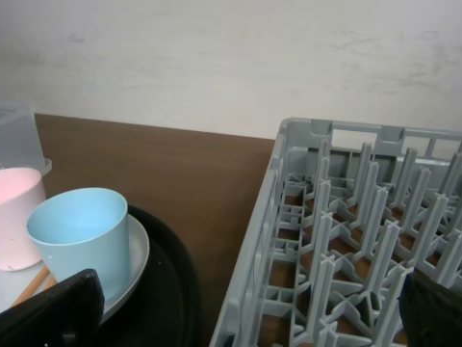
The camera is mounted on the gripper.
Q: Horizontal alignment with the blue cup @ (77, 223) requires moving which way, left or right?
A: left
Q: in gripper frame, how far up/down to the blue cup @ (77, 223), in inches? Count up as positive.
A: -3.6
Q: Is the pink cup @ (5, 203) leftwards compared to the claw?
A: yes
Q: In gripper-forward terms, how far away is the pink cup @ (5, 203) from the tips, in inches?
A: 6.3
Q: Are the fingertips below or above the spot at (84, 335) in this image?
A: above
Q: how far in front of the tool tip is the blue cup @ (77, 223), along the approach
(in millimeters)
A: 170
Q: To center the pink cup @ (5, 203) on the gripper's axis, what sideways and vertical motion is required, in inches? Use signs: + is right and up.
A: -8.4, -2.5
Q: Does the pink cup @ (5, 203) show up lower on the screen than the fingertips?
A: no
